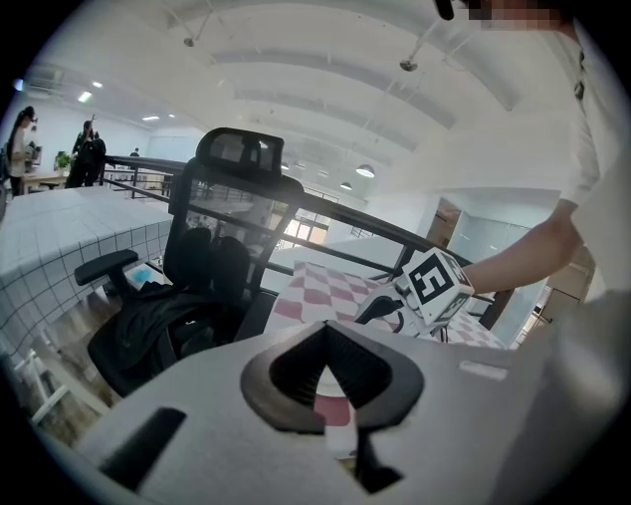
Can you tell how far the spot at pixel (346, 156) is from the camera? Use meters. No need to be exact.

4.67 meters

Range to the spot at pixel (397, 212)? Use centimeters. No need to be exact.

393 centimeters

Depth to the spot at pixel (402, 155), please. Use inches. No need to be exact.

142 inches

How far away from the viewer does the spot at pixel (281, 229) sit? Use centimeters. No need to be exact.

54 centimeters

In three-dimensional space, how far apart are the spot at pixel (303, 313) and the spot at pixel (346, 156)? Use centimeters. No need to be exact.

567 centimeters

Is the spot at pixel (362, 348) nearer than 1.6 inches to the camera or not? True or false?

false

